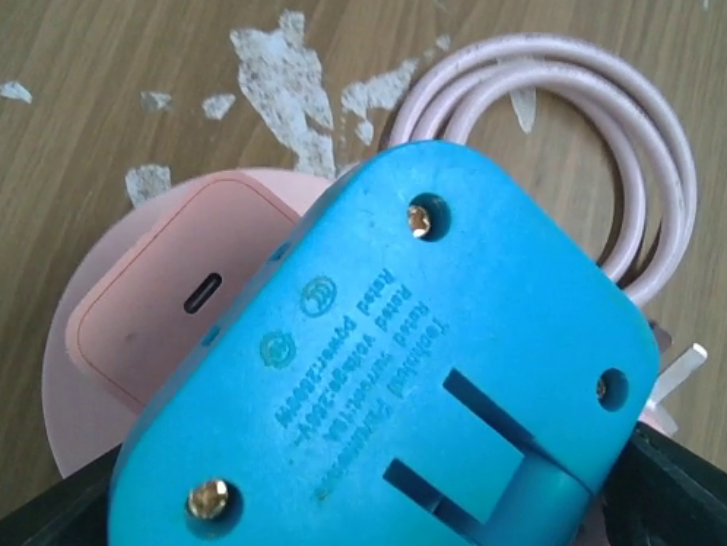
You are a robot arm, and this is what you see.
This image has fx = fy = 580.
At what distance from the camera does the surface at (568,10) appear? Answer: About 20.7 cm.
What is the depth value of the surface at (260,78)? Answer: About 18.4 cm.
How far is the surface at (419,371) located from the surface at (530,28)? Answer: About 17.9 cm.
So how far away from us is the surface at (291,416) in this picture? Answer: About 6.1 cm.
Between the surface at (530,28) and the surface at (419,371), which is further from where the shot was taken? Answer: The surface at (530,28).
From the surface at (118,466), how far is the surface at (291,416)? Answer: About 1.8 cm.
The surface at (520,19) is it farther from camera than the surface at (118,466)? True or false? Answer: True.
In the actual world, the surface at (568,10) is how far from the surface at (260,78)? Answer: About 11.7 cm.
